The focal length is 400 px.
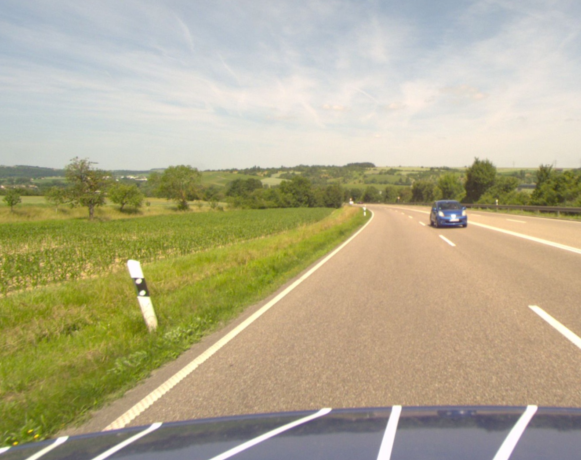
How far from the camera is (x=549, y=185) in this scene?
110 ft

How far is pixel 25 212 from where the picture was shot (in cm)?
5988

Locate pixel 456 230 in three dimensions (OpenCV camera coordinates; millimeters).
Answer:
(8931, 59, 19965)

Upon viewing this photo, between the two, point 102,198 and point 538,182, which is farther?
point 102,198

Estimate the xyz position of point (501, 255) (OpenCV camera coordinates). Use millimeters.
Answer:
(6051, 769, 10413)

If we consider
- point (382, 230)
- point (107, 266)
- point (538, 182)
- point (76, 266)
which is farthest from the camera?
point (538, 182)

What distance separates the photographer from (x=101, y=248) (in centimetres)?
2052

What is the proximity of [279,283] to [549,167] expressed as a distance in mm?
37042

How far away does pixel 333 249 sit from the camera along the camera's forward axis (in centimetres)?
1430

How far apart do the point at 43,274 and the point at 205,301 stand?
9.07 meters

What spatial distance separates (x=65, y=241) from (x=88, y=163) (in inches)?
992

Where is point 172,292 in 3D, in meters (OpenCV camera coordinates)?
(-2.20, 1.24, 9.15)

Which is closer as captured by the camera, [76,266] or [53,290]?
[53,290]

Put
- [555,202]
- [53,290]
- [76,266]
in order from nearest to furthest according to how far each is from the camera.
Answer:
[53,290] → [76,266] → [555,202]

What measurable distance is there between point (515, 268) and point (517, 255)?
7.18ft

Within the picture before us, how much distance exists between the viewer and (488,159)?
57921mm

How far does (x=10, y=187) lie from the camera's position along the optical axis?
57854 millimetres

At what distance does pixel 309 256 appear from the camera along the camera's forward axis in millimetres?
12027

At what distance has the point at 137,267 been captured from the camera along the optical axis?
14.5m

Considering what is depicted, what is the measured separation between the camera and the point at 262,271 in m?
9.85

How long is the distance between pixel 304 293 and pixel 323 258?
15.1 ft

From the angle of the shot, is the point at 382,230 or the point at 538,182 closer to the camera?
the point at 382,230

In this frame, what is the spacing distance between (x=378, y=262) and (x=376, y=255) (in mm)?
1517
